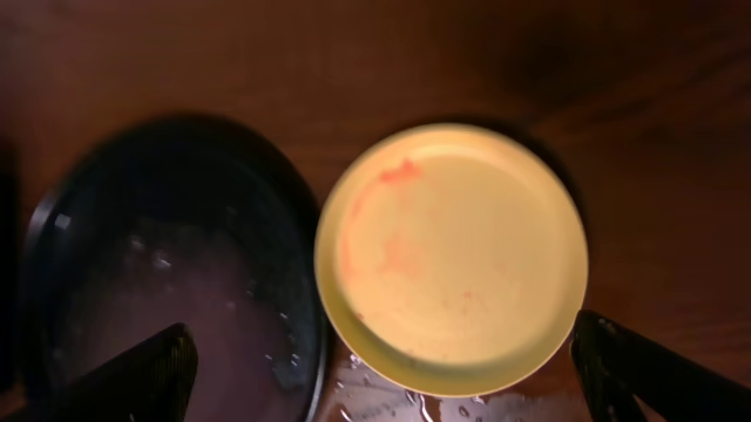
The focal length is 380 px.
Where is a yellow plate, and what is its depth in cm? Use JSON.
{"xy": [452, 244], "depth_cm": 28.1}
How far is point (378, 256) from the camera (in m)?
0.295
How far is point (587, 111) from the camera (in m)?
0.265
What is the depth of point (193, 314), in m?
0.349
